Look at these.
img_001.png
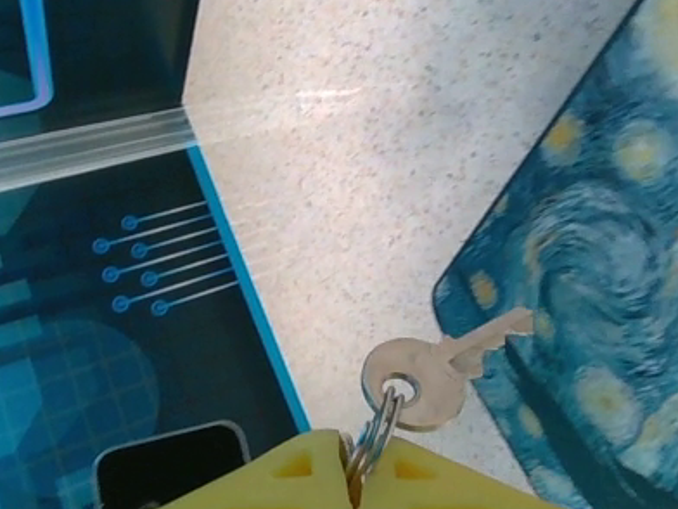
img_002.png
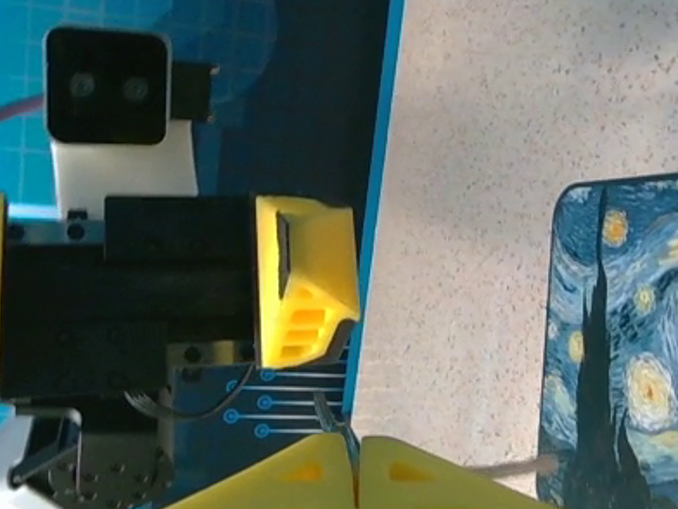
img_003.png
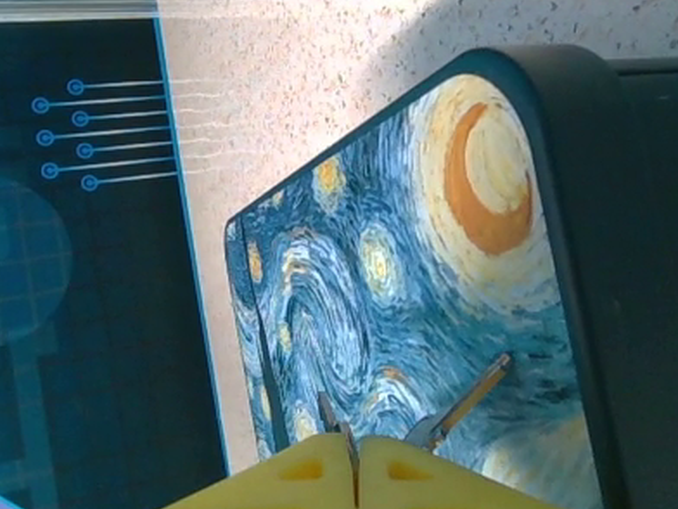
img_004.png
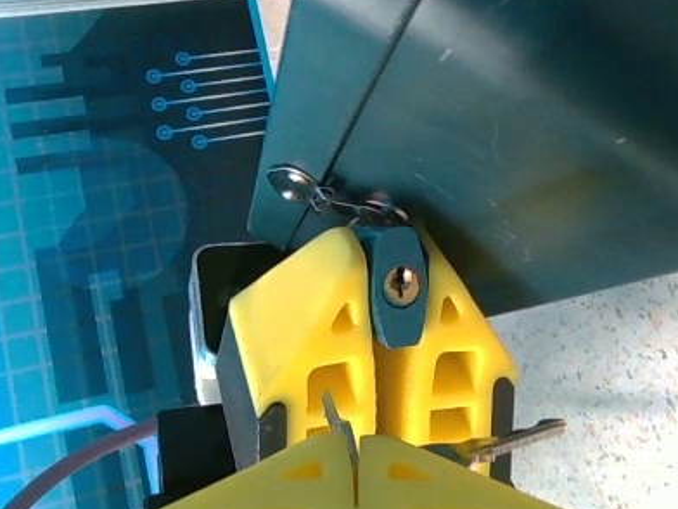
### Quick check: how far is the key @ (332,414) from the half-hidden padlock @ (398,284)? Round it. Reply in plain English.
The key @ (332,414) and the half-hidden padlock @ (398,284) sit about 0.03 metres from each other.

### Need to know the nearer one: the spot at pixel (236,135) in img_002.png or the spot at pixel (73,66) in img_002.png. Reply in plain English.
Of the spot at pixel (73,66) in img_002.png and the spot at pixel (236,135) in img_002.png, the one nearer the lens is the spot at pixel (73,66) in img_002.png.

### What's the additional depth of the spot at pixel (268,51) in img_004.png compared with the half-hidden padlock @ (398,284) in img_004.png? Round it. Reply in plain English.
Behind the half-hidden padlock @ (398,284) in img_004.png, at a greater camera distance, sits the spot at pixel (268,51) in img_004.png, by 0.63 metres.

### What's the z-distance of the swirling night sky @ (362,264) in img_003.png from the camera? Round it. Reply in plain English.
The estimated depth of the swirling night sky @ (362,264) in img_003.png from the camera is 0.13 metres.

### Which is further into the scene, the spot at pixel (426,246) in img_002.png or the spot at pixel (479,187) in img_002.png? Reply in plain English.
As for the spot at pixel (426,246) in img_002.png and the spot at pixel (479,187) in img_002.png, the farther away is the spot at pixel (426,246) in img_002.png.

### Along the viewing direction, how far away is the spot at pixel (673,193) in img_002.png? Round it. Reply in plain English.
By my estimate, the spot at pixel (673,193) in img_002.png is 0.20 metres from the camera.

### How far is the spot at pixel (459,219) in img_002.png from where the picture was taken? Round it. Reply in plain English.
Looking through the camera, the spot at pixel (459,219) in img_002.png is about 0.53 metres away.

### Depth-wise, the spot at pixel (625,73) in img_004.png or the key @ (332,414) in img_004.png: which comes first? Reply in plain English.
Of the spot at pixel (625,73) in img_004.png and the key @ (332,414) in img_004.png, nearest the camera position is the spot at pixel (625,73) in img_004.png.

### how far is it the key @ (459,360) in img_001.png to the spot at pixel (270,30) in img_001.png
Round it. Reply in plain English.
The distance separating the key @ (459,360) in img_001.png and the spot at pixel (270,30) in img_001.png is roughly 0.46 metres.

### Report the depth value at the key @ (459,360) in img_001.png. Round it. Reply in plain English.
In camera coordinates, the key @ (459,360) in img_001.png has a depth of 0.10 metres.

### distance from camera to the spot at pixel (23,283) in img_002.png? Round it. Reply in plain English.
Measured from the camera, the spot at pixel (23,283) in img_002.png is 0.23 metres away.

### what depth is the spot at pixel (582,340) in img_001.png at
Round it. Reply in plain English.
The camera is separated from the spot at pixel (582,340) in img_001.png by 0.20 metres.

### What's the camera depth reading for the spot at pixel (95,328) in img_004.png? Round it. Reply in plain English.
From where the picture was taken, the spot at pixel (95,328) in img_004.png is about 0.76 metres away.

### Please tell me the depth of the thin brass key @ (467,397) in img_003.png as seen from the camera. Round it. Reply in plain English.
Seen from the camera, the thin brass key @ (467,397) in img_003.png lies at a depth of 0.10 metres.

